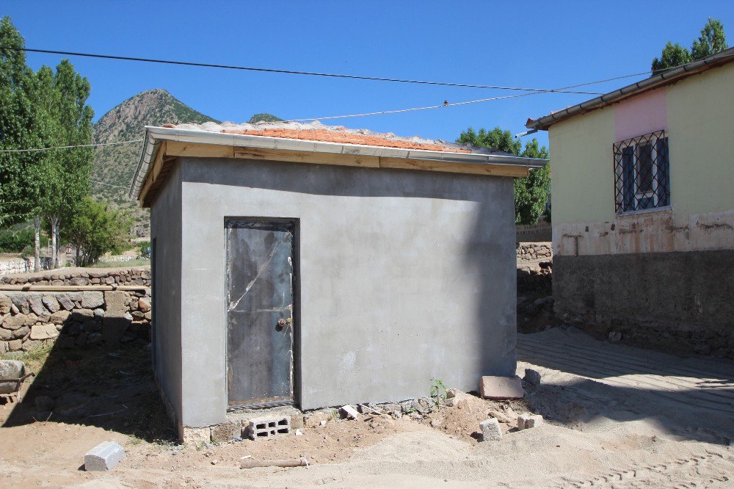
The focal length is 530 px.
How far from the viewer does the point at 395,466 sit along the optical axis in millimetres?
4809

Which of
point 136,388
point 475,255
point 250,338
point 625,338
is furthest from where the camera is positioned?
point 625,338

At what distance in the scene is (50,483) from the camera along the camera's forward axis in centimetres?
439

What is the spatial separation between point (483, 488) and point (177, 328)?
3.30m

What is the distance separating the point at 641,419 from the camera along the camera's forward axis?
5824 mm

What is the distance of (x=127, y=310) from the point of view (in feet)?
35.0

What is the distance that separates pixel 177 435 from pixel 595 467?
13.5 ft

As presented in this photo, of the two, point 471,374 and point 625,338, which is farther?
point 625,338

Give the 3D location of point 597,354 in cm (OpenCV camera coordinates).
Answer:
(428, 204, 982)

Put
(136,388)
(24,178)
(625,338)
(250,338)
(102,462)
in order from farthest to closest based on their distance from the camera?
1. (24,178)
2. (625,338)
3. (136,388)
4. (250,338)
5. (102,462)

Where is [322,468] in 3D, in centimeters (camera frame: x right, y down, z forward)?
(-40, 202, 475)

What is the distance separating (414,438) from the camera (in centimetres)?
550

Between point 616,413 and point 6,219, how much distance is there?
19125mm

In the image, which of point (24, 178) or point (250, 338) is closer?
point (250, 338)

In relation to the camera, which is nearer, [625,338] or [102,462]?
[102,462]

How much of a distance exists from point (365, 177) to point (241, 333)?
2250mm

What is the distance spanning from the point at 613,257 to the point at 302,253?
24.5 ft

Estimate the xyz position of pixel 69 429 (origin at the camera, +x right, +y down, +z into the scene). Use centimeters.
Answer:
(-353, 220, 625)

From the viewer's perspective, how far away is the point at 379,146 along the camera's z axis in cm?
608

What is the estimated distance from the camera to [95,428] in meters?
6.20

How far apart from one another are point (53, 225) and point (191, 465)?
27.7 meters

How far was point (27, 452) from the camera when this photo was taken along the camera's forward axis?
5.66 m

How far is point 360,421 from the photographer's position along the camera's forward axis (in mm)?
5828
